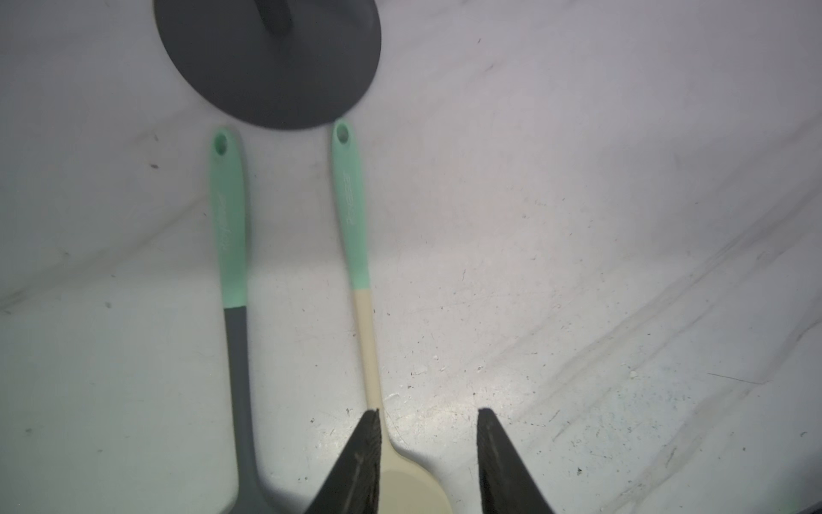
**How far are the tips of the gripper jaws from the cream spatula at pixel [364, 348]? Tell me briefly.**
Something like 11.7 cm.

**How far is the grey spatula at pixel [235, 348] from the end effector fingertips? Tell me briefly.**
Estimated at 14.7 cm.

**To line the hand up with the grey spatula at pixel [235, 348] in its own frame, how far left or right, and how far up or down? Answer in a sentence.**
Go 11.9 cm left and 4.1 cm down.

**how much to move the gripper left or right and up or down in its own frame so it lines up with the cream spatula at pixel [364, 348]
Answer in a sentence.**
It's 4.3 cm left and 5.7 cm down.

